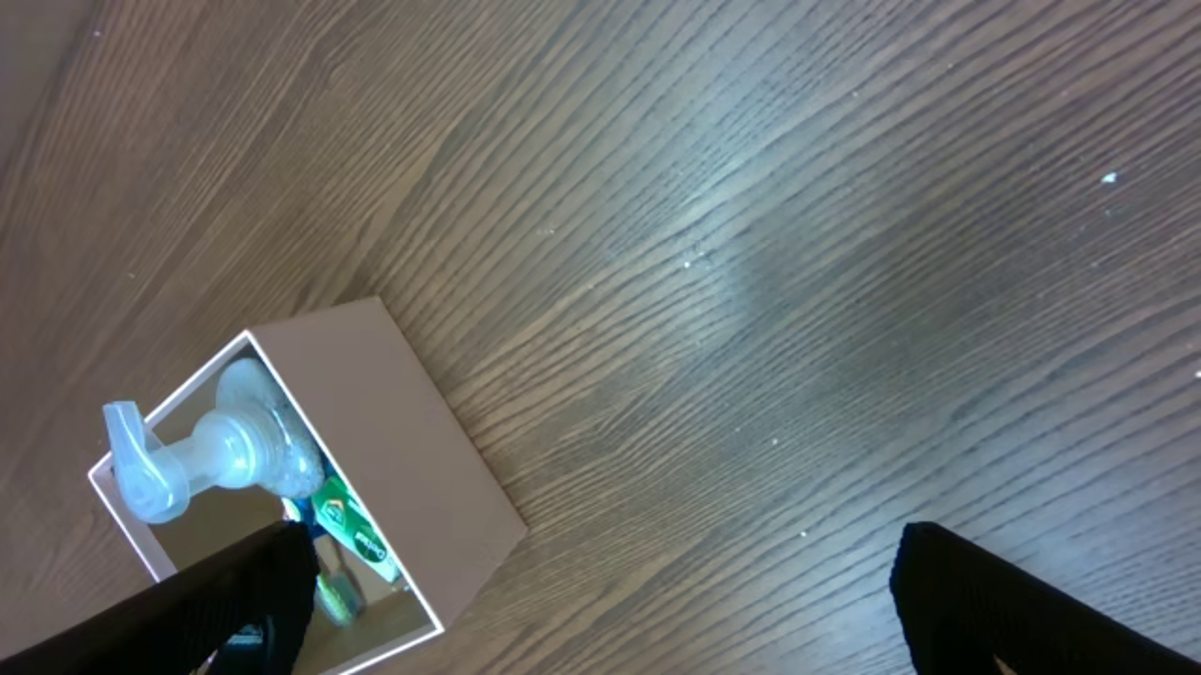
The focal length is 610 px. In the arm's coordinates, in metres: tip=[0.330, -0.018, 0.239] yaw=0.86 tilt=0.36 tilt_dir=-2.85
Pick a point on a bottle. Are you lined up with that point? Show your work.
Bottle: at (248, 449)
Spot straight below the gripper: (739, 296)
Error right in the image ≈ -0.225 m
Error up in the image ≈ -0.073 m
Image right, in the arm's axes = (cos(yaw), sin(yaw)) = (cos(0.86), sin(0.86)) = (0.652, 0.758)
Image up, in the arm's axes = (-sin(yaw), cos(yaw)) = (-0.758, 0.652)
Move = error right × image right + error up × image up = -0.225 × (0.652, 0.758) + (-0.073) × (-0.758, 0.652) = (-0.091, -0.218) m
Goal = tip + move = (0.330, -0.018) + (-0.091, -0.218) = (0.239, -0.236) m
Distance to move = √((-0.091)² + (-0.218)²) = 0.236 m
Lined up (within 0.02 m)? 0.236 ≥ 0.02, so no
